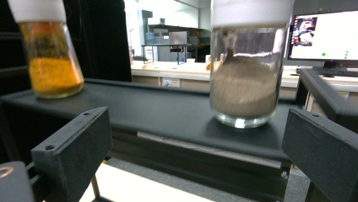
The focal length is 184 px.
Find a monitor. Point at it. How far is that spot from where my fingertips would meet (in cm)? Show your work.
Where the fingertips would meet: pixel (193, 111), depth ≈ 11.2 cm
Monitor: pixel (322, 35), depth ≈ 153.4 cm
Forward = object depth - fingertip depth = 153.4 - 11.2 = 142.2 cm
Right of the fingertips ≈ 120.3 cm
Down from the fingertips ≈ -55.8 cm
Total distance = √(forward² + right² + down²) = √(142.2² + 120.3² + (-55.8)²) = 194.4 cm
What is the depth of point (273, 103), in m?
0.152
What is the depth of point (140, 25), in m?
4.831
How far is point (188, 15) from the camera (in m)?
5.390
